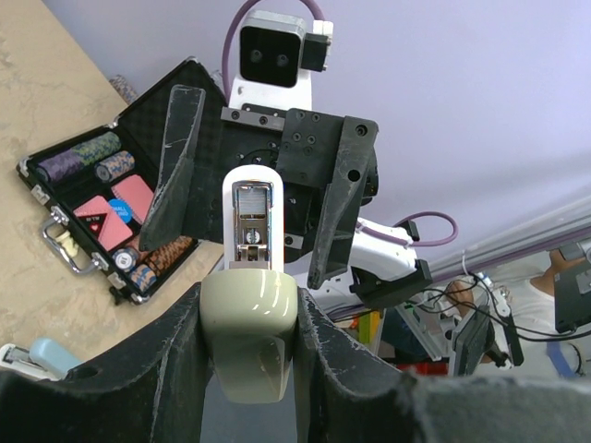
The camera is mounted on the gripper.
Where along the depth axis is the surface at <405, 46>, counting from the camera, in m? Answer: It's roughly 0.698m from the lens.
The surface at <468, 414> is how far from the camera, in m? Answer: The camera is 0.032m from the surface at <468, 414>.
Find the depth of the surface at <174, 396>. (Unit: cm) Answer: The depth is 7.8cm.
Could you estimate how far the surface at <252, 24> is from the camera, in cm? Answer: Around 25.5cm.
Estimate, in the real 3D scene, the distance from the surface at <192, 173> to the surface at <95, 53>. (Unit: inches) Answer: ~29.9in
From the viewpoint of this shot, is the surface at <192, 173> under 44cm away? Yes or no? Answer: yes
